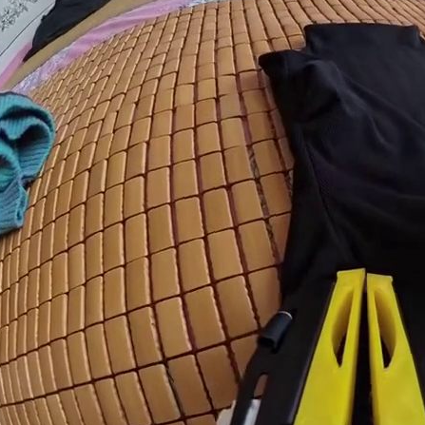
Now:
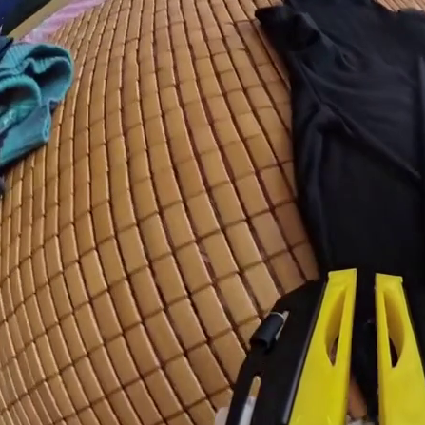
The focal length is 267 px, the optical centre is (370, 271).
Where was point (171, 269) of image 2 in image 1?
out of view
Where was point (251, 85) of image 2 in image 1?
[236, 172]
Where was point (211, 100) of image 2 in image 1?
[179, 197]
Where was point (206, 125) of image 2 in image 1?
[167, 241]
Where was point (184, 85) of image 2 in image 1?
[153, 167]
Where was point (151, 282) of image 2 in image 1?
out of view
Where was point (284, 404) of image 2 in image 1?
on the gripper
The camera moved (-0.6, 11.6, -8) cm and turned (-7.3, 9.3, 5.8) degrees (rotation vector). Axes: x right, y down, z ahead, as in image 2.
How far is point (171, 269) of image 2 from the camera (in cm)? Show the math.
Match in image 1: out of view, so can't triangulate
Depth ≈ 17.3 cm
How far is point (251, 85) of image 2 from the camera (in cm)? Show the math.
Match in image 1: (236, 172)
Lens distortion: too large to triangulate
Depth ≈ 22.7 cm
